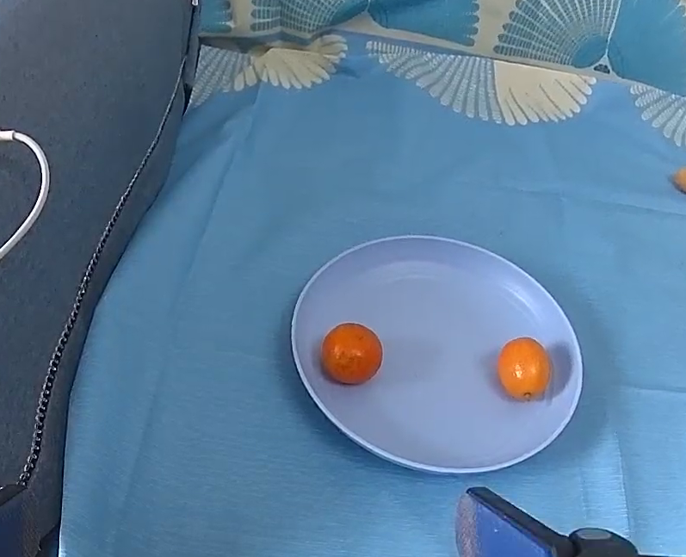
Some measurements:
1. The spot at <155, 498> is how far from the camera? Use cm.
33.3 cm.
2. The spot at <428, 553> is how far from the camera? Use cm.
33.5 cm.
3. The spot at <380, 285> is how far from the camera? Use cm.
46.0 cm.
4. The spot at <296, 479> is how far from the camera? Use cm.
35.8 cm.
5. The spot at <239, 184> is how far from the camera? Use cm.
53.7 cm.
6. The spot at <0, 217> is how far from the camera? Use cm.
30.4 cm.
